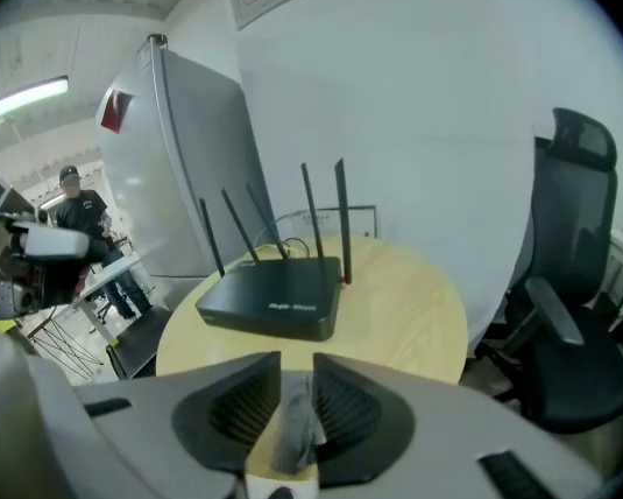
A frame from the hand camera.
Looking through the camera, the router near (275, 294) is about 275 mm away.
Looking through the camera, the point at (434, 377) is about 151 mm away.
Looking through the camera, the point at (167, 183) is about 421 mm away.
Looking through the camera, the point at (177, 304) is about 701 mm away.
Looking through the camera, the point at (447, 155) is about 404 mm away.
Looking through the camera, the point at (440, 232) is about 500 mm away.
